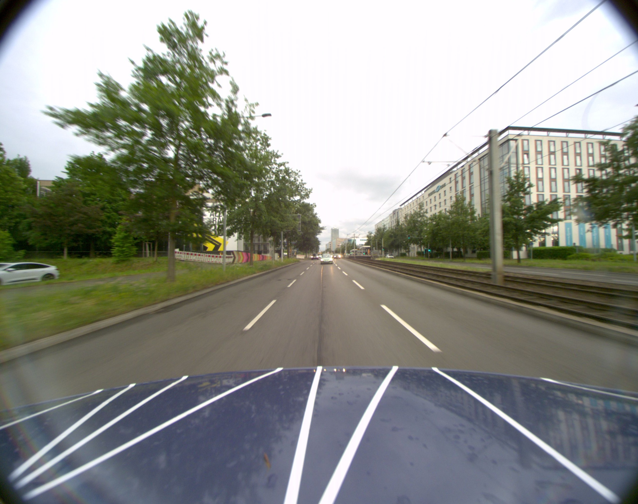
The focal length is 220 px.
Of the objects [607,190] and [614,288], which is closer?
[614,288]

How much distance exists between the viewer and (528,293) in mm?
8748

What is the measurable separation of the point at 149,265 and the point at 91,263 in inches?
199

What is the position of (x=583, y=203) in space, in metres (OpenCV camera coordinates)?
(21.35, -4.14, 18.16)

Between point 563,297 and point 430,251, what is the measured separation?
65147 mm

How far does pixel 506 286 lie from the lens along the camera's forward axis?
1056 centimetres

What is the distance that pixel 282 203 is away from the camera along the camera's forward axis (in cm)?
2522

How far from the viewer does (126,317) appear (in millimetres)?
5797

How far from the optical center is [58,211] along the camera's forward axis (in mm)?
21218

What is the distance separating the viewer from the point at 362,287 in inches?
413

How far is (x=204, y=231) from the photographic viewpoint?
9.47 m

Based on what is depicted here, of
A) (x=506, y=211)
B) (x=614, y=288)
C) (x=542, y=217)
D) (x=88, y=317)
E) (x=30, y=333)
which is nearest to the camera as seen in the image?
(x=30, y=333)

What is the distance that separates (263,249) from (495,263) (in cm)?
5891

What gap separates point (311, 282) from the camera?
1279 centimetres

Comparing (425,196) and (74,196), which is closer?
(74,196)

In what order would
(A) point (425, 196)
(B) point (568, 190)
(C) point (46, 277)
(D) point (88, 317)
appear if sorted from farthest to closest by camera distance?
(A) point (425, 196), (B) point (568, 190), (C) point (46, 277), (D) point (88, 317)

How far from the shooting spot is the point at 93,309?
5.28 m

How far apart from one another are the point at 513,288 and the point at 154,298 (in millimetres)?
13885

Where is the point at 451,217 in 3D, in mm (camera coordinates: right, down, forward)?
(24116, -6694, 41168)

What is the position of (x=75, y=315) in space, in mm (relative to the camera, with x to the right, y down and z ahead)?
(-5784, 1435, 5286)

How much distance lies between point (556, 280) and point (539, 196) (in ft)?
148

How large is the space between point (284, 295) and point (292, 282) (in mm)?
4165

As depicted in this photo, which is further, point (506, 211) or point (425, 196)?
point (425, 196)
